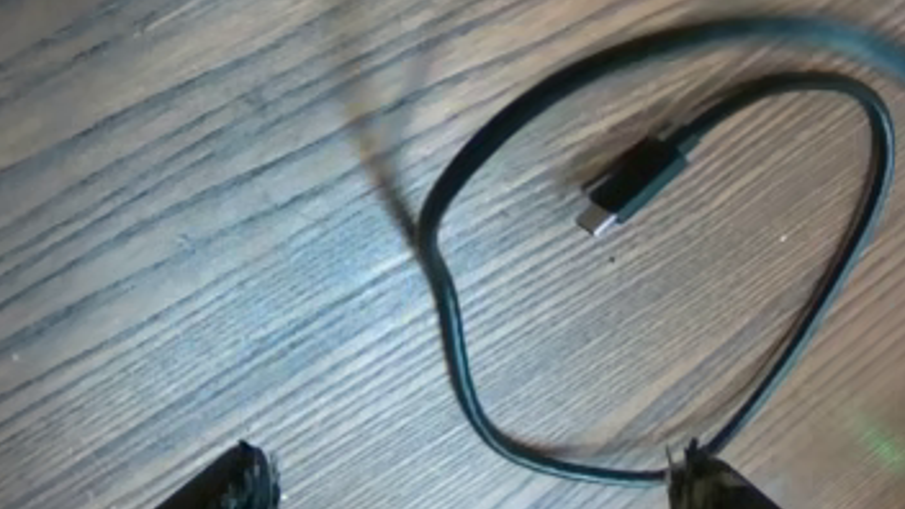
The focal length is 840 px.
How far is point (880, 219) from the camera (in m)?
0.268
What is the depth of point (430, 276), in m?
0.197
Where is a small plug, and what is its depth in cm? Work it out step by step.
Pixel: (646, 168)
Endpoints: (582, 227), (670, 145)
Apparent size = √((670 - 582)² + (227 - 145)²) = 120 px
Real size ≈ 3.0 cm
Depth = focal length · real size / apparent size = 840 · 3.0 / 120 = 21.0 cm
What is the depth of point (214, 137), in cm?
16.0
